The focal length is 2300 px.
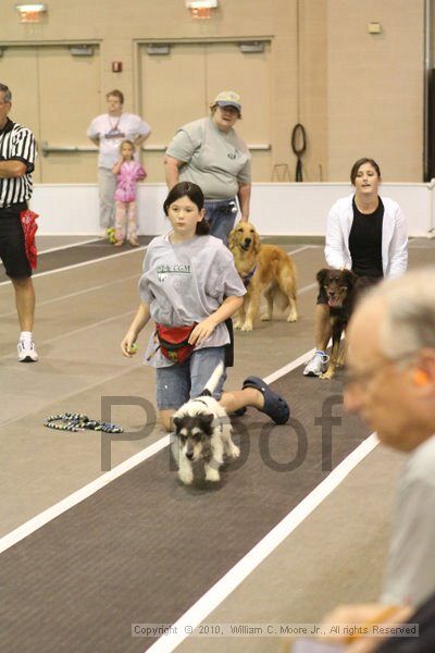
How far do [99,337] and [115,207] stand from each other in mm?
12403

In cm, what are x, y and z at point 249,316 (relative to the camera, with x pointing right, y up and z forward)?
(24, 8, 1729)

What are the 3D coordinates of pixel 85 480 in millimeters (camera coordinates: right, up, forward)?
(-587, -683, 10225)

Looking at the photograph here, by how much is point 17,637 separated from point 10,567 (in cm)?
109

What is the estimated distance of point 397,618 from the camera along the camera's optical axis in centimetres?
343

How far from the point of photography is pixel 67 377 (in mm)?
14127

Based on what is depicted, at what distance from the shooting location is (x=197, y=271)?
1090cm

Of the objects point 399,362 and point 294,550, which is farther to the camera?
point 294,550

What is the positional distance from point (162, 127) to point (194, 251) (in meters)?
25.2

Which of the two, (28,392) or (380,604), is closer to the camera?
(380,604)

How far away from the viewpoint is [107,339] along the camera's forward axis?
16.5 meters

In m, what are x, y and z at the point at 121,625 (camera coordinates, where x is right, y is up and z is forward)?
(-0.31, -0.96, 7.37)

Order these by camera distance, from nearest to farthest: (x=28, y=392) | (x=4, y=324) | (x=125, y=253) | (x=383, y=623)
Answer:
(x=383, y=623), (x=28, y=392), (x=4, y=324), (x=125, y=253)

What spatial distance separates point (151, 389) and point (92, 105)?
76.8 ft

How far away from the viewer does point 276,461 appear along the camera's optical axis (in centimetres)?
1074

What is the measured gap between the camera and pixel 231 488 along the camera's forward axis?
10.0m

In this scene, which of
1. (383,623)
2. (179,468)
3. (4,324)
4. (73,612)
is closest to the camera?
(383,623)

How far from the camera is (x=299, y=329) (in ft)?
57.1

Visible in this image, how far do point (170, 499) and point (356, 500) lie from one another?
789 mm

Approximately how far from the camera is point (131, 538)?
8856 millimetres

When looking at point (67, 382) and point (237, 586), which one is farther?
point (67, 382)

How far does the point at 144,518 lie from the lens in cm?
929

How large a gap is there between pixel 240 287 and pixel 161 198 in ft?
60.7
